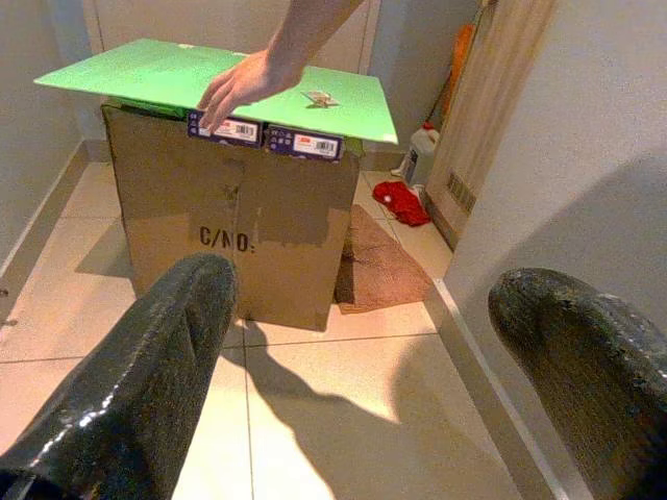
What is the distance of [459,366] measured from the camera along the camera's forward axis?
1.018 metres

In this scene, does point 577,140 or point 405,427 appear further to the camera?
point 405,427

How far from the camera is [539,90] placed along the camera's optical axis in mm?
824

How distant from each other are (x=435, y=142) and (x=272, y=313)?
90.7 cm

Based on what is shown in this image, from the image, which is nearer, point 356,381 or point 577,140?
point 577,140

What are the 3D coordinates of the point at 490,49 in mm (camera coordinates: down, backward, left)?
(-564, -1194, -454)

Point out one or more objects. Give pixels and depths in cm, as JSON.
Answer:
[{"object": "green board", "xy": [157, 73], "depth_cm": 81.4}, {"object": "keys", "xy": [320, 99], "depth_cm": 83.0}, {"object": "brown box", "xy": [241, 223], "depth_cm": 88.1}]

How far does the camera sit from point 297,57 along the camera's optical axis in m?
0.439

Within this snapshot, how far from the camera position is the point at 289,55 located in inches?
17.20

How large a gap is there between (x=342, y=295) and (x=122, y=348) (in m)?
1.111

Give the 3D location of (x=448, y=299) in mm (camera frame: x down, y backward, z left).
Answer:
(135, -1106, -309)

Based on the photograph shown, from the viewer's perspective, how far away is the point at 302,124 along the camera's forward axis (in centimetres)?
69.5

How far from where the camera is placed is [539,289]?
8.6cm

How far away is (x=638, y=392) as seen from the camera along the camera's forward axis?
0.205ft

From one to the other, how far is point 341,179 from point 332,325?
1.391 ft

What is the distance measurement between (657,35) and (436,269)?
2.693 feet

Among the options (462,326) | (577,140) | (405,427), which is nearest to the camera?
(577,140)

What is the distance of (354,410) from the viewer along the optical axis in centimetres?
89.9
